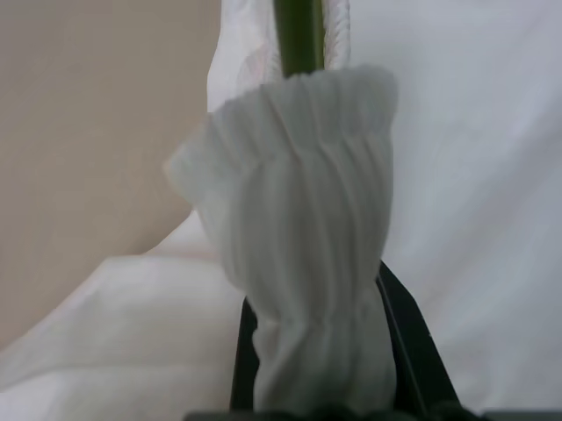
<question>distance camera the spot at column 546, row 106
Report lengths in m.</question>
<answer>0.147 metres.</answer>
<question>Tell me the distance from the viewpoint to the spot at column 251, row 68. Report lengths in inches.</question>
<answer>4.3 inches.</answer>
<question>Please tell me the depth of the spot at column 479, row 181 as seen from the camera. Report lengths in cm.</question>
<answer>14.6 centimetres.</answer>
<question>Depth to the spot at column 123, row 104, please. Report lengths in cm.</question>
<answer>18.9 centimetres.</answer>
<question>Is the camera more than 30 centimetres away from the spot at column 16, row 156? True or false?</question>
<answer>False.</answer>
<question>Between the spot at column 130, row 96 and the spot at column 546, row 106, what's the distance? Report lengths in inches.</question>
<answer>8.0 inches.</answer>
